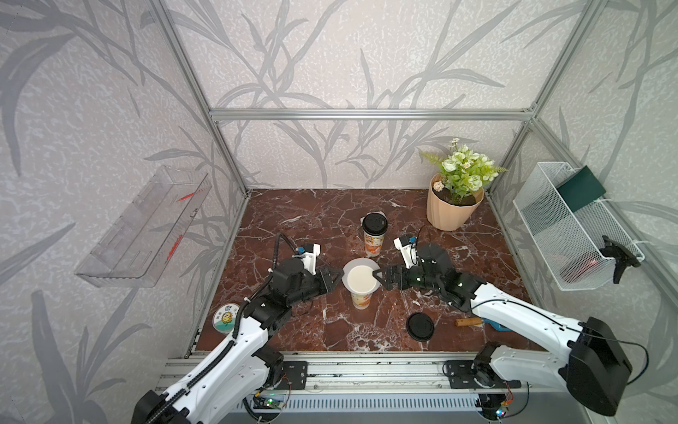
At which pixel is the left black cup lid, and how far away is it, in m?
(373, 224), 0.881 m
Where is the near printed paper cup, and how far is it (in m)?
(374, 243), 0.920 m
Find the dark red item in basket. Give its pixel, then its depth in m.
(585, 265), 0.628 m
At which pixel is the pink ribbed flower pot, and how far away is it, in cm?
(444, 213), 98.1 cm
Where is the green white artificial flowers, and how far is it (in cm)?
(464, 171), 85.3 cm
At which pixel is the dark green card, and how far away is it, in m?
(577, 190), 0.740 m
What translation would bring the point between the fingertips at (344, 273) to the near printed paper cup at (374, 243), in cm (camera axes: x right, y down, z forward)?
9.9, -7.1, 15.1
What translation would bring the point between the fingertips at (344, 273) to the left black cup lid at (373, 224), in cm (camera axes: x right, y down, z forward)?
9.5, -14.1, 11.2
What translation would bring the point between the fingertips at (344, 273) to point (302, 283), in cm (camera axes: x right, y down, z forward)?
-10.1, 0.1, -10.6
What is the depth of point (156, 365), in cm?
74.1
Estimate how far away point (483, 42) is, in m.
0.80
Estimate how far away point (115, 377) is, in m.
0.62
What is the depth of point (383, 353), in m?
0.81
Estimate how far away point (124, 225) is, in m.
0.64
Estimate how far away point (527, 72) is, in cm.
86.5
